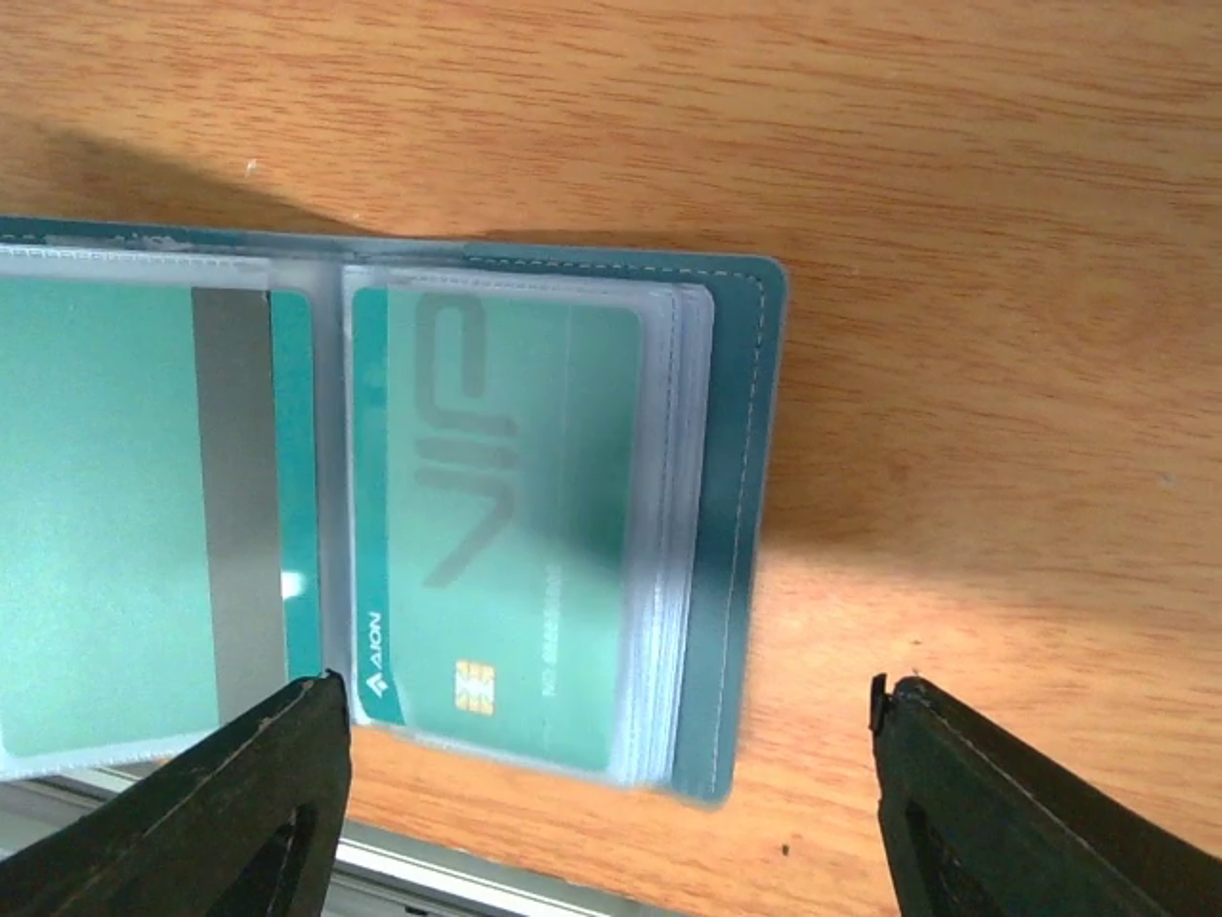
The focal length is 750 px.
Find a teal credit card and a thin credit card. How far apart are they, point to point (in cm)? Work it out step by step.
Teal credit card: pixel (493, 402), depth ≈ 13.0 cm
Thin credit card: pixel (159, 411), depth ≈ 13.7 cm
Difference across the image ≈ 6.3 cm
Depth difference = 13.7 - 13.0 = 0.7 cm
Total distance = √(difference across the image² + depth difference²) = √(6.3² + 0.7²) = 6.3 cm
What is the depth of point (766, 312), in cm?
12.7
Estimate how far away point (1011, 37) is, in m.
0.119
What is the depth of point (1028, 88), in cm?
12.0
